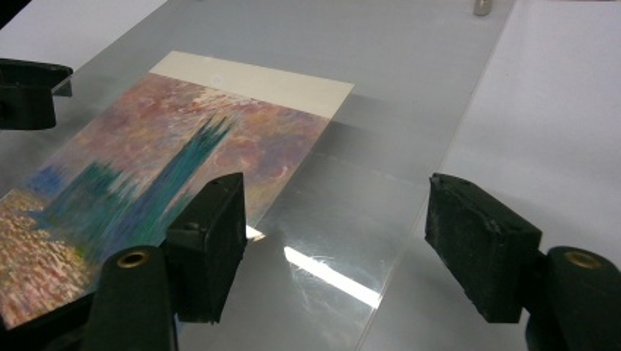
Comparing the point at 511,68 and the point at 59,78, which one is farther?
the point at 59,78

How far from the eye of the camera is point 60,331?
5.9 centimetres

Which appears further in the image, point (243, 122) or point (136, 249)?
point (243, 122)

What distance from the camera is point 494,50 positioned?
6.04 inches

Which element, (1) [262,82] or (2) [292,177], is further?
(1) [262,82]

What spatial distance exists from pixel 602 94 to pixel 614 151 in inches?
1.04

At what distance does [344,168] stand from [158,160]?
0.085 m

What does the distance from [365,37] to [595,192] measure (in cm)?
13.3

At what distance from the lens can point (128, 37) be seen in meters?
0.279

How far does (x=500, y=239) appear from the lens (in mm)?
65

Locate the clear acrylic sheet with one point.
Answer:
(409,94)

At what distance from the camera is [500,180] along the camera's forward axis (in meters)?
0.127

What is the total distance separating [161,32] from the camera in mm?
263

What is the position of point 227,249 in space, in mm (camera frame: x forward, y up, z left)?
(80, -19, 21)

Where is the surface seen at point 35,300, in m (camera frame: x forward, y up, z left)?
(0.113, -0.045, 0.098)

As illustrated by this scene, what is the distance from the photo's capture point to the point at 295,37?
0.675 ft

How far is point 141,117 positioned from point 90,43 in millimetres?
202

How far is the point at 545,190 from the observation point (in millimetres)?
120
